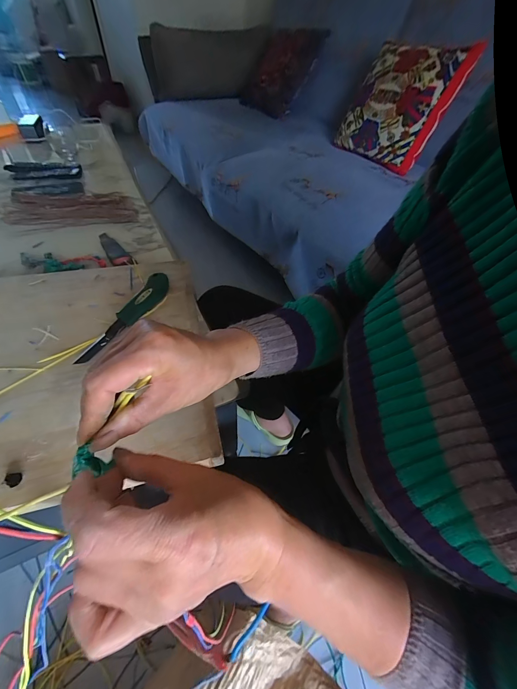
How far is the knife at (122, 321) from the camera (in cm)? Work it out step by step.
Opposite edges: (164, 273), (83, 364)
True span across the line of sight ≈ 18.5 cm
Apparent span = sqrt((164 - 83)^2 + (364 - 273)^2) = 122 px
Focal length ≈ 290 px
Depth = focal length * true span / apparent span = 290 * 18.5 / 122 = 44.0 cm
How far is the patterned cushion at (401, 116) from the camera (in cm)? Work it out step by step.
Opposite edges: (484, 40), (399, 176)
True span across the line of sight ≈ 56.7 cm
Apparent span = sqrt((484 - 399)^2 + (176 - 40)^2) = 160 px
Depth = focal length * true span / apparent span = 290 * 56.7 / 160 = 102.8 cm
